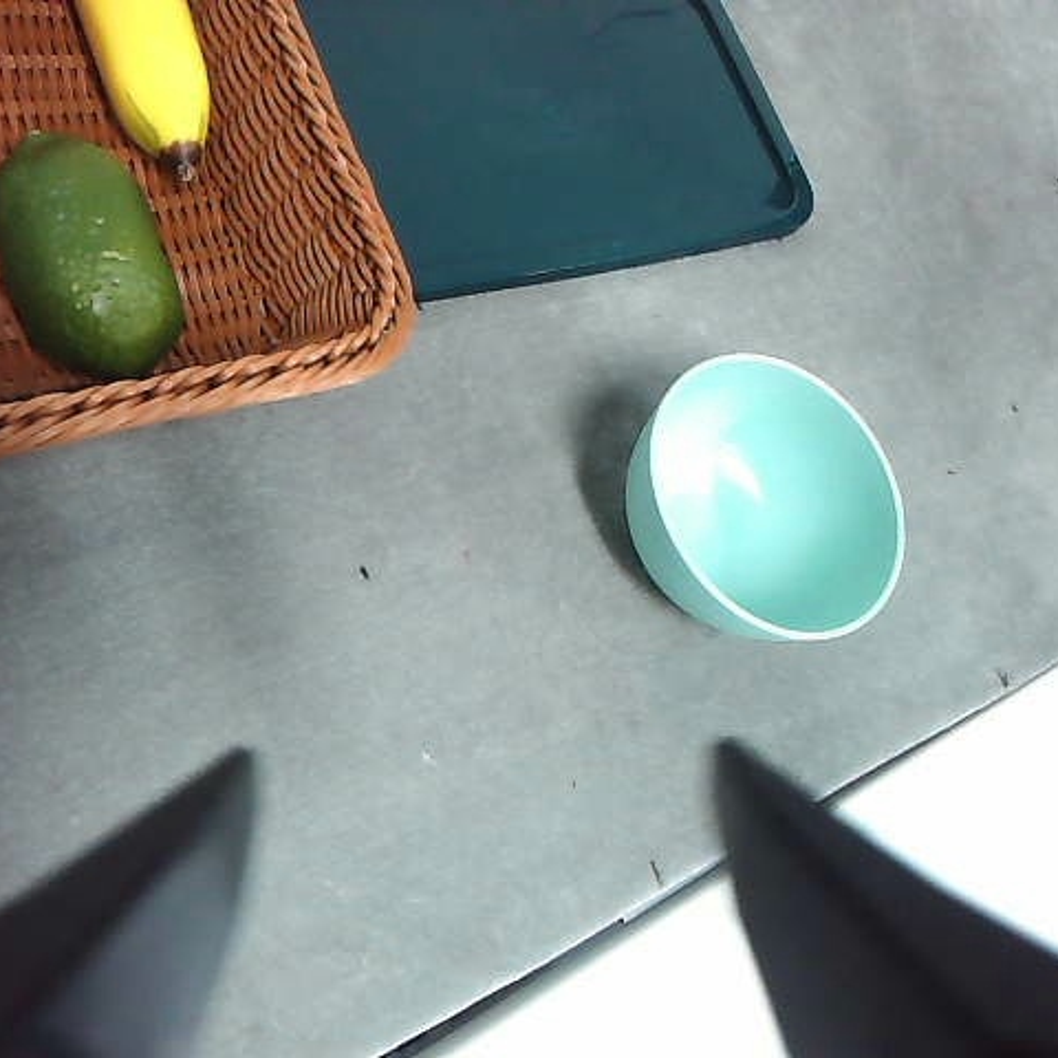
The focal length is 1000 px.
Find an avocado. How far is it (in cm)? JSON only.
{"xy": [82, 256], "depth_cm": 30.4}
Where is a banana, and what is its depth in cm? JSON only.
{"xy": [144, 65], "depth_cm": 35.3}
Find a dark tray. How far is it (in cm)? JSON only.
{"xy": [538, 133], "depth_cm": 47.7}
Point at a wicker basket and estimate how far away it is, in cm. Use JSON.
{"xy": [100, 411], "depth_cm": 29.5}
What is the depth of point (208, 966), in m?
0.10
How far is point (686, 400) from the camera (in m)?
0.42
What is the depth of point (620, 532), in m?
0.43
